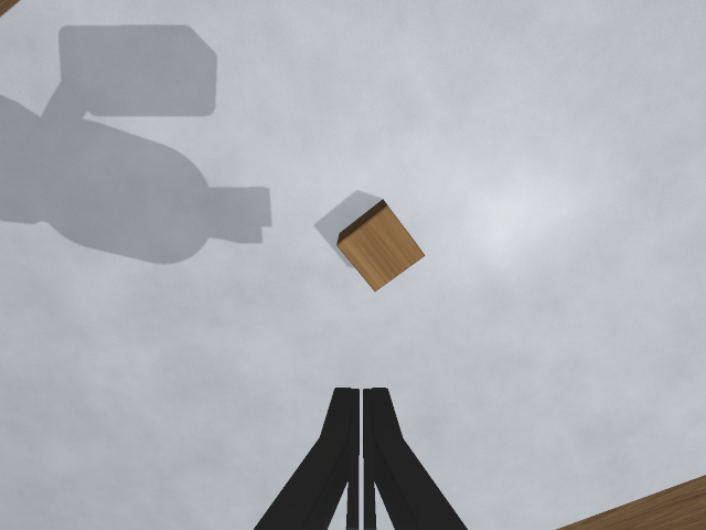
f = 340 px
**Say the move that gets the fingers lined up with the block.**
right: 0.9 centimetres, up: 2.2 centimetres

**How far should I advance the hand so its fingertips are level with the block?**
10.0 centimetres

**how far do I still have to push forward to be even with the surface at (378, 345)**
13.6 centimetres

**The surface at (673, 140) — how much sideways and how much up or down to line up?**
right: 18.1 centimetres, up: 7.7 centimetres

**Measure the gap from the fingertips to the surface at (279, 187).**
15.2 centimetres

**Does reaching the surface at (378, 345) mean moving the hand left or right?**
right

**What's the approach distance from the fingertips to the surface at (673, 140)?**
13.6 centimetres

